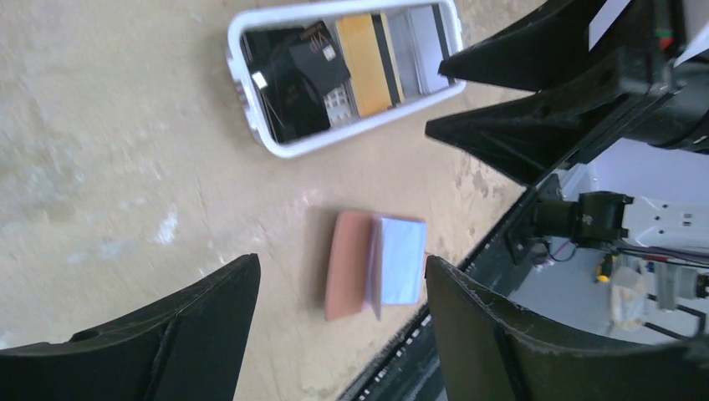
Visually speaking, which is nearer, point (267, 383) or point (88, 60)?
point (88, 60)

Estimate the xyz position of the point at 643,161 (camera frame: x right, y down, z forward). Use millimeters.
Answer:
(590, -87, 740)

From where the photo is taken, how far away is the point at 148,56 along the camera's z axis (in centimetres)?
24.9

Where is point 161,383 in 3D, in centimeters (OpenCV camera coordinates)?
(-4.0, 3.6, 7.2)

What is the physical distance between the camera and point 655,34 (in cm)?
15.3

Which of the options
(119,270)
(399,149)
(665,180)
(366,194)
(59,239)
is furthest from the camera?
(665,180)

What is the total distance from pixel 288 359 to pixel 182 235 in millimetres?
156

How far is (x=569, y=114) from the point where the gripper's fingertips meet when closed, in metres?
0.13

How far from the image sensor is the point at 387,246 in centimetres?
39.9

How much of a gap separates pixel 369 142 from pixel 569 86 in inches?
8.95

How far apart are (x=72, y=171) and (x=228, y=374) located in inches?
7.86

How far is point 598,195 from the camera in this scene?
1.735 feet

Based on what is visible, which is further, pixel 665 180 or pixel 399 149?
pixel 665 180

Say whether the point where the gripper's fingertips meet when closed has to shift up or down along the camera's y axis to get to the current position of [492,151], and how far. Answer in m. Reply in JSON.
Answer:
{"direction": "up", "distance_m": 0.058}

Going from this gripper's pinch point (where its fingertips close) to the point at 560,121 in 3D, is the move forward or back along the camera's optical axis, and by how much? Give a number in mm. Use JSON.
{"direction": "forward", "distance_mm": 36}

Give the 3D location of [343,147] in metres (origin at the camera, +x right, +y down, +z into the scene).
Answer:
(-0.017, -0.056, 0.361)

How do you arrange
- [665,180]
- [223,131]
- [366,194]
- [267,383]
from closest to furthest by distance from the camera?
1. [223,131]
2. [267,383]
3. [366,194]
4. [665,180]

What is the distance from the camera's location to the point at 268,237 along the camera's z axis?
1.041 ft

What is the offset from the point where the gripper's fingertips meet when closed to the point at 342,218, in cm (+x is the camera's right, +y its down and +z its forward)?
(-0.9, -1.0, 19.5)

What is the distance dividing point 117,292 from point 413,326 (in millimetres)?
327

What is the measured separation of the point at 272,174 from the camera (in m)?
0.32

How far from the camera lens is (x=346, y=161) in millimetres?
366

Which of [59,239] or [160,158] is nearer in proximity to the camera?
[59,239]

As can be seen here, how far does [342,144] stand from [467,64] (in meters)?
0.15

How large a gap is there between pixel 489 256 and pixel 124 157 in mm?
481

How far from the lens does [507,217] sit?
0.58 m

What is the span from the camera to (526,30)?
22.1 centimetres
